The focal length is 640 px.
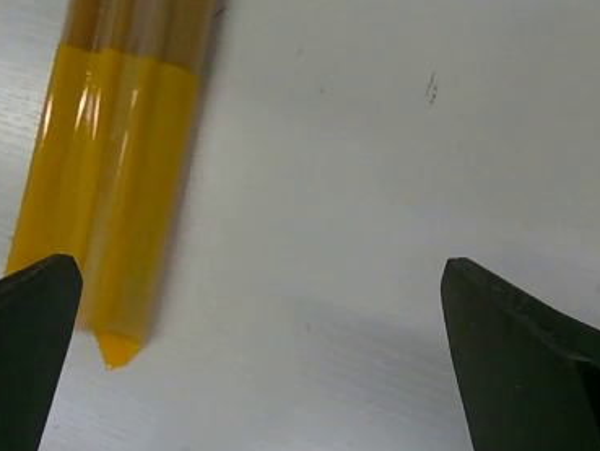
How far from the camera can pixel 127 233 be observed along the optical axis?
0.294m

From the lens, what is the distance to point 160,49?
0.958 feet

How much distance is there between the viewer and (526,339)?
0.100 m

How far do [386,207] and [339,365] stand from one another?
0.277 ft

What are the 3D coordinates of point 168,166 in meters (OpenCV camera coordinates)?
(-0.064, -0.028, 0.306)

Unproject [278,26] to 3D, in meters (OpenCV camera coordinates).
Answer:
(-0.011, -0.104, 0.328)

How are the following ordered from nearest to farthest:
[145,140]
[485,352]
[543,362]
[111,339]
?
[543,362]
[485,352]
[145,140]
[111,339]

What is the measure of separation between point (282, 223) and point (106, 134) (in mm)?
99

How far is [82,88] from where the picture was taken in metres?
0.300

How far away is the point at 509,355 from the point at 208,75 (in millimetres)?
256

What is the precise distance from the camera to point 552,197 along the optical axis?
1.085 feet

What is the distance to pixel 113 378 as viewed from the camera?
332 mm

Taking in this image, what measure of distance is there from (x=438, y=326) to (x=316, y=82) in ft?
0.460

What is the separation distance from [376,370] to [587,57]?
7.69 inches

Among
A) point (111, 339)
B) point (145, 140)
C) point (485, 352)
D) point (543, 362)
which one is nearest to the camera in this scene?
point (543, 362)

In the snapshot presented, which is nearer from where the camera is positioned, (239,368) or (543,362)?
(543,362)

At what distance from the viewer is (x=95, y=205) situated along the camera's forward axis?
0.937ft

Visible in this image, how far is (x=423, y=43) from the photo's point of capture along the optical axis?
32.9 centimetres

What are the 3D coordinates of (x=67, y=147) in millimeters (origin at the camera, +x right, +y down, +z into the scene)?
(-110, -37, 298)

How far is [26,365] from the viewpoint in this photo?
0.398 feet

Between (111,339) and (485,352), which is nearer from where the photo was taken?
(485,352)

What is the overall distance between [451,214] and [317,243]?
0.070 metres
